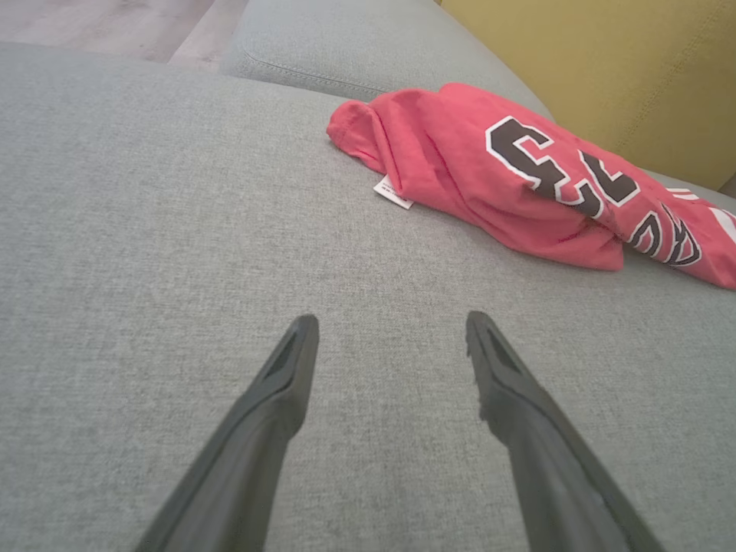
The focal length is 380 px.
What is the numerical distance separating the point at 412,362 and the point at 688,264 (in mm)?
225

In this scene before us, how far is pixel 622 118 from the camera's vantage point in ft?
1.91

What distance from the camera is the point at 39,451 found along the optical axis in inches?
4.44

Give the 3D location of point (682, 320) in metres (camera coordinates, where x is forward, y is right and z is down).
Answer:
(0.220, 0.199, 0.028)

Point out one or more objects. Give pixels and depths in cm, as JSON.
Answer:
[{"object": "garment", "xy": [536, 176], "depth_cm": 19.5}]

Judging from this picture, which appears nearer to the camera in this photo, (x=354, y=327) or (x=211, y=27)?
(x=354, y=327)

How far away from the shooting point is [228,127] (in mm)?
258

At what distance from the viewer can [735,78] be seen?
19.78 inches

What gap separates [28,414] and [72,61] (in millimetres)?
302

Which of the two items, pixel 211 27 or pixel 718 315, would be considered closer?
pixel 718 315

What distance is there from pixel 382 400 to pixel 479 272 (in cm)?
9.7

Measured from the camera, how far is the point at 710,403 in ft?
0.60

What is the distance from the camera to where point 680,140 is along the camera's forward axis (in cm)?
56.9

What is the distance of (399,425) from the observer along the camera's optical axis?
0.14 m

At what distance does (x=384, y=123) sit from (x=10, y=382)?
224 mm

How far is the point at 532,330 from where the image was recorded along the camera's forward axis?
18.6 centimetres

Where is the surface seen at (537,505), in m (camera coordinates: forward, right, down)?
(0.061, 0.029, 0.040)

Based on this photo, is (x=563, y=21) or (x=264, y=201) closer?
(x=264, y=201)
